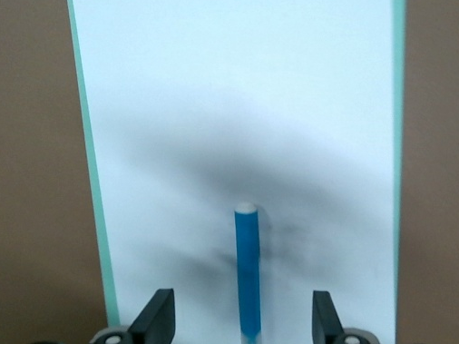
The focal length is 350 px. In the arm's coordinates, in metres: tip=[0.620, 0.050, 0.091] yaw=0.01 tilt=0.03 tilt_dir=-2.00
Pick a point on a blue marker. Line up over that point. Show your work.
Blue marker: at (247, 277)
Going straight down, the gripper lands at: (253, 248)
Offset right in the picture ≈ -0.005 m
Offset up in the picture ≈ -0.021 m
Picture right, in the arm's axes = (cos(yaw), sin(yaw)) = (cos(0.01), sin(0.01)) = (1.000, 0.010)
Picture up, in the arm's axes = (-sin(yaw), cos(yaw)) = (-0.010, 1.000)
Move = offset right × picture right + offset up × picture up = -0.005 × (1.000, 0.010) + (-0.021) × (-0.010, 1.000) = (-0.005, -0.021) m
Target = tip + move = (0.620, 0.050) + (-0.005, -0.021) = (0.615, 0.029) m
Distance to move = √((-0.005)² + (-0.021)²) = 0.022 m
Lined up to begin with (within 0.02 m)? 0.022 ≥ 0.02, so no
